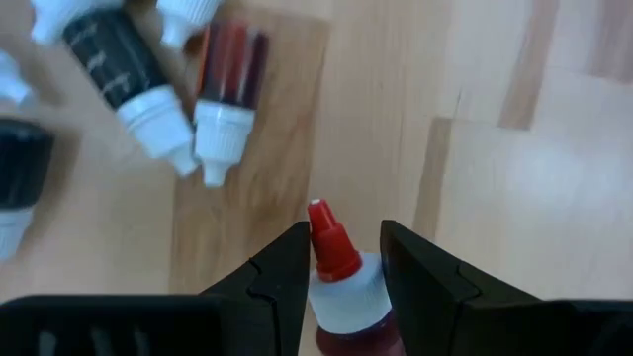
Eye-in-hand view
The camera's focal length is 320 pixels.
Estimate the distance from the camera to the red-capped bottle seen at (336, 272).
4.0 in
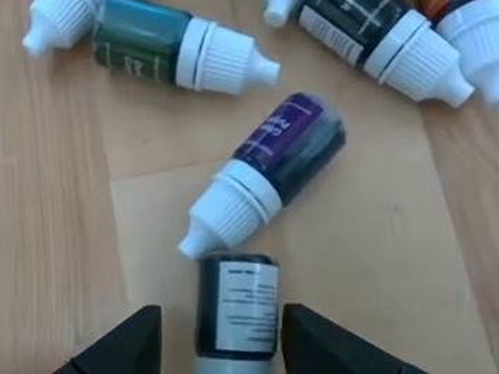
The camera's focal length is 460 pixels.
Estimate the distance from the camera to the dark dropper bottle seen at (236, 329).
4.0 in
